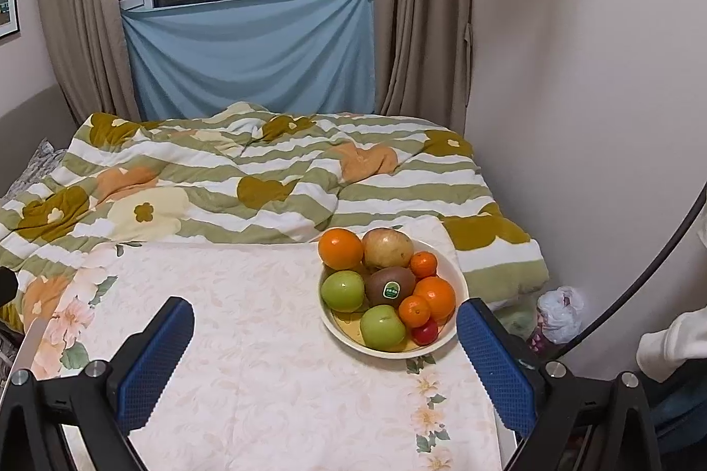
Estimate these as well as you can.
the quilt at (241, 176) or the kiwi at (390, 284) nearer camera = kiwi
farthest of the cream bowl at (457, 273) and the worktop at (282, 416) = cream bowl
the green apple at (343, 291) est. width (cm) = 5.3
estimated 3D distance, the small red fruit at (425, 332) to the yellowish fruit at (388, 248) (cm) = 11.4
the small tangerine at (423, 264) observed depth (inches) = 14.9
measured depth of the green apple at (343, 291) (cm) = 36.3
